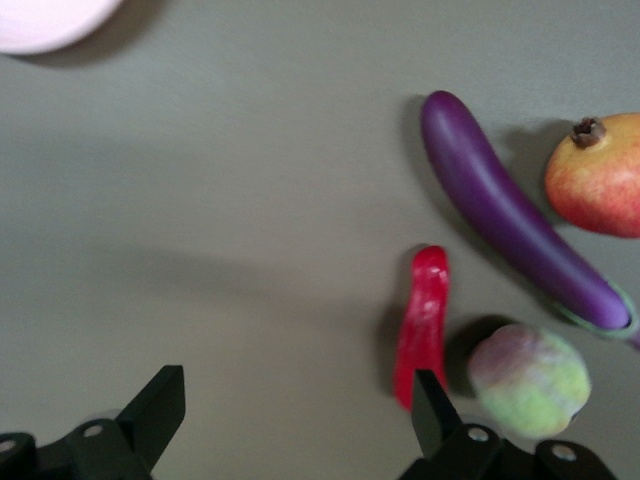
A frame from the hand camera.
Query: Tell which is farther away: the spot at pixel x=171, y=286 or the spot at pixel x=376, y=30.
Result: the spot at pixel x=171, y=286
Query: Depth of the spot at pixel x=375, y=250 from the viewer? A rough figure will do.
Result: 302 mm
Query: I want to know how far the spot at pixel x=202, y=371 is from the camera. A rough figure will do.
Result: 334 mm
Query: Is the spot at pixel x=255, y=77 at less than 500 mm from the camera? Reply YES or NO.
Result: YES
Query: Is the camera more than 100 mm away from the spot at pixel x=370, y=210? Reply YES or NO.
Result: YES
